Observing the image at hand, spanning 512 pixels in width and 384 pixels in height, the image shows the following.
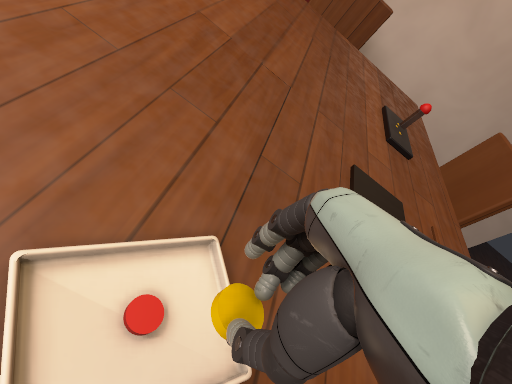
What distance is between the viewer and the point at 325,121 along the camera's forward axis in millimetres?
779

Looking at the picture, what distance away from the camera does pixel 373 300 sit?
7.7 cm

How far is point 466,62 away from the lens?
5.780 feet

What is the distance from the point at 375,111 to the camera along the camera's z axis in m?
1.091

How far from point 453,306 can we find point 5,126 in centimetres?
41.1

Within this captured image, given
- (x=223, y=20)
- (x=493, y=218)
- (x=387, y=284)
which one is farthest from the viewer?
(x=493, y=218)

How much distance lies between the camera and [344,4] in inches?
60.31

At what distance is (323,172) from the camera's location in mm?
627

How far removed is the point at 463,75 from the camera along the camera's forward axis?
181.2 cm

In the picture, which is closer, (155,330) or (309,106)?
(155,330)

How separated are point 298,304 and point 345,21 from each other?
1.860 meters

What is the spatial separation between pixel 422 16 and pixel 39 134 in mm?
2085

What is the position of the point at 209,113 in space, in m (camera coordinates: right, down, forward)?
(-0.085, -0.144, 0.512)

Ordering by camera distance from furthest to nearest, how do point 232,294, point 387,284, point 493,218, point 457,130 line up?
point 493,218
point 457,130
point 232,294
point 387,284

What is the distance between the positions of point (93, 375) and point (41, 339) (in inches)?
2.03

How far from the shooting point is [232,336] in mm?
157

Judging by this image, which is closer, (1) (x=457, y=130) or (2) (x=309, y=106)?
(2) (x=309, y=106)

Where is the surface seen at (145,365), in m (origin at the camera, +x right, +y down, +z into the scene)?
(-0.102, 0.160, 0.257)

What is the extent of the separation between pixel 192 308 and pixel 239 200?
0.181m

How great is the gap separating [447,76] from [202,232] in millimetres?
2145

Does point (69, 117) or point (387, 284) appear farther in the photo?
point (69, 117)

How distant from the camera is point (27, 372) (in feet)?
0.701

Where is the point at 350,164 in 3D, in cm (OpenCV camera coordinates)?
(24.6, -7.1, 72.4)
